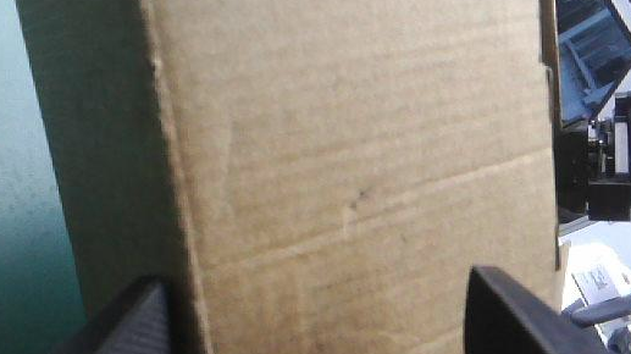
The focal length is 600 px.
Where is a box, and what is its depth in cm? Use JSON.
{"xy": [291, 86], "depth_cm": 11.9}
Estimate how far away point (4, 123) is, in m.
0.38
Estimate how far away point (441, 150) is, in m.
0.14
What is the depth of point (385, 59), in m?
0.13
